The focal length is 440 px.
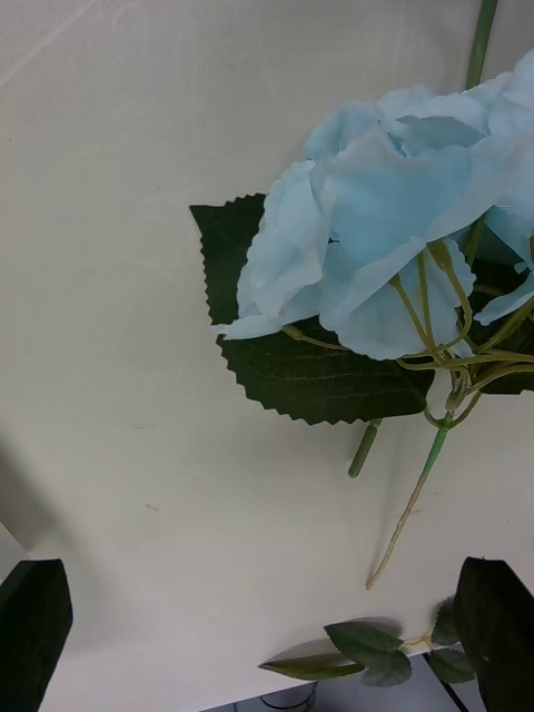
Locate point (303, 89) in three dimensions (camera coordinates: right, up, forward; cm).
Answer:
(1.4, 9.4, 15.3)

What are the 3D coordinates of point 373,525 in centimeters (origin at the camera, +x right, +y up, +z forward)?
(6.4, -10.0, 25.7)

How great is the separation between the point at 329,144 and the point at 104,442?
0.559ft

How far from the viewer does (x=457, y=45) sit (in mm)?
149

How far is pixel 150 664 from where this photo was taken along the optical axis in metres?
0.314

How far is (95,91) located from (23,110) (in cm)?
2.6

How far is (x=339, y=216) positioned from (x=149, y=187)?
83 millimetres

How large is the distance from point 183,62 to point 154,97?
1.5 cm

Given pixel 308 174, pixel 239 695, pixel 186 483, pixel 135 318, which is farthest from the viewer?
pixel 239 695

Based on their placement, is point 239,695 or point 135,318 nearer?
point 135,318

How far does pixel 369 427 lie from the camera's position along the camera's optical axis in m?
0.218

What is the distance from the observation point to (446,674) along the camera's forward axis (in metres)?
0.317

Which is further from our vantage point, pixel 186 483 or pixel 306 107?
pixel 186 483

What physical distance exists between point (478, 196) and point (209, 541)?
230mm

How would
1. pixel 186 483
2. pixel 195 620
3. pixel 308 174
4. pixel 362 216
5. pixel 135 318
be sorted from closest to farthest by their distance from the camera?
pixel 362 216 < pixel 308 174 < pixel 135 318 < pixel 186 483 < pixel 195 620

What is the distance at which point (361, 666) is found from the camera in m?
0.317

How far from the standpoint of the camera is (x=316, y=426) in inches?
8.70

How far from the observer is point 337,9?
143 millimetres

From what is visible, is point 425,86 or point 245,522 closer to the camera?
point 425,86

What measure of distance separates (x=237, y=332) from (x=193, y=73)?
91 mm

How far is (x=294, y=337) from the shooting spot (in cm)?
15.6

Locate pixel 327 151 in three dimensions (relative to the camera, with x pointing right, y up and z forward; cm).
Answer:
(2.2, 7.3, 15.4)

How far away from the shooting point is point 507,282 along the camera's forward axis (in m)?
0.166
